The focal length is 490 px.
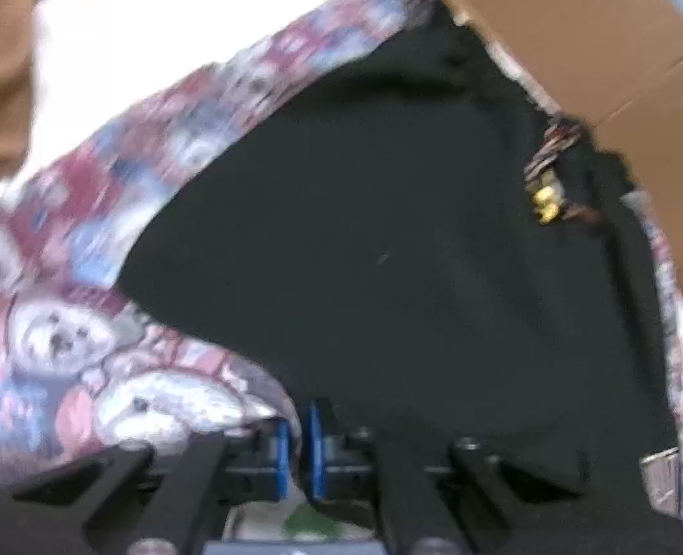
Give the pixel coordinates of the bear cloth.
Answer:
[38, 358]

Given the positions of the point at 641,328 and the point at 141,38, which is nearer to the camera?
the point at 141,38

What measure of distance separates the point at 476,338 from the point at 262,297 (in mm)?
136

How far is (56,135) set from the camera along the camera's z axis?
19.7 cm

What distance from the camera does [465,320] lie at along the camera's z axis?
28.5 cm

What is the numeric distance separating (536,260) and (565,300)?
4.2 centimetres

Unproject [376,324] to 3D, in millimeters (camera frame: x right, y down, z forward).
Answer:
(19, 24, 249)

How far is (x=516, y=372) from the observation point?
0.940 feet

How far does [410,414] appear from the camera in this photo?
0.230m

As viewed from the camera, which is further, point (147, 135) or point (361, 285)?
point (361, 285)

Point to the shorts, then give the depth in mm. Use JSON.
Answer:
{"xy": [396, 260], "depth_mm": 277}

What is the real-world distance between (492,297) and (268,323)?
0.162m

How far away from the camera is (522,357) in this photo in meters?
0.297

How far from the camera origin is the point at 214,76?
25.7 centimetres

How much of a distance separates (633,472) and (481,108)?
34.1 cm

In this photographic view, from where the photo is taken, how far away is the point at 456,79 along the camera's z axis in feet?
1.222

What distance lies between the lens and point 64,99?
20.4cm

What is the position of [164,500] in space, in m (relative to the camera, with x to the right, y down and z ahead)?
(-0.029, 0.037, 0.068)

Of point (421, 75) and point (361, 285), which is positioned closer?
point (361, 285)
